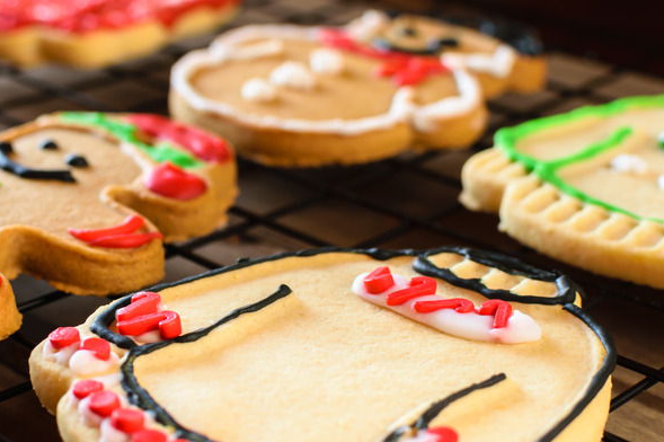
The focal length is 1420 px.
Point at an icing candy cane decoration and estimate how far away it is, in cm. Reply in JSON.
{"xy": [444, 309], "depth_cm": 20.5}
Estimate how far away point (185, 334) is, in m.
0.198
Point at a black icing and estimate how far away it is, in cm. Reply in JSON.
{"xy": [19, 169], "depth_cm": 23.9}
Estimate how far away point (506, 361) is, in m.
0.198
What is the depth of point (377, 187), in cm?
27.1
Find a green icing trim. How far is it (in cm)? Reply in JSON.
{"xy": [131, 138], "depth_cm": 25.3}
